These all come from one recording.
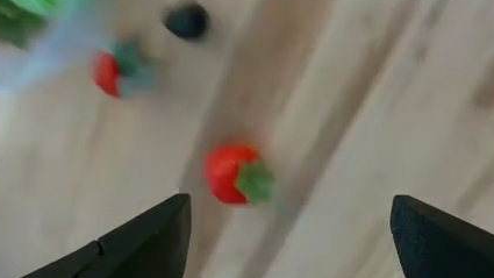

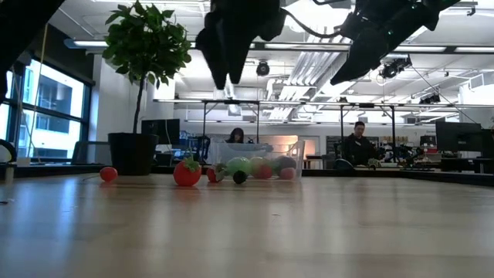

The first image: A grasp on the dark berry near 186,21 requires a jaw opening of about 0.023m.
